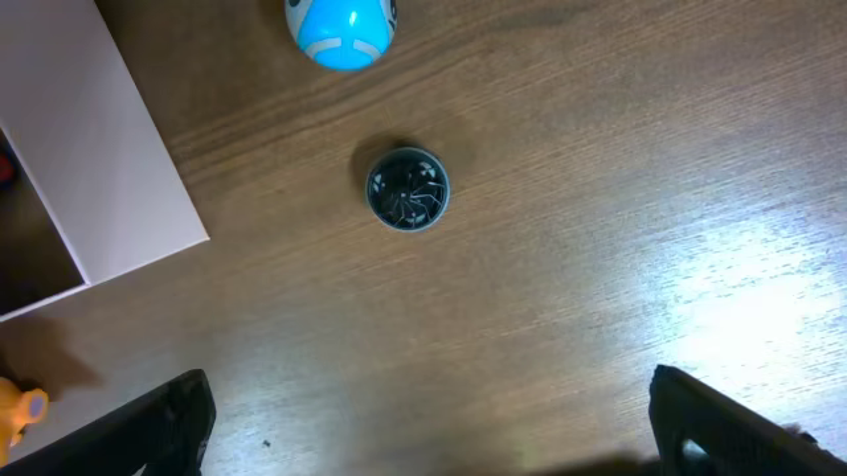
Tap the blue rounded toy @ column 342, row 28 on its left side, camera view. Does the blue rounded toy @ column 342, row 28 end up closer or farther, relative to the orange toy @ column 21, row 403? Return JSON.
Answer: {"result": "farther"}
Tap the blue rounded toy @ column 342, row 28 on its left side, camera view. Does the blue rounded toy @ column 342, row 28 end up farther or closer, relative to the orange toy @ column 21, row 403? Return JSON.
Answer: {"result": "farther"}
If the camera moved only as far as the orange toy @ column 21, row 403 is away, would it still fall short of the blue rounded toy @ column 342, row 28? Return JSON.
Answer: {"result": "no"}
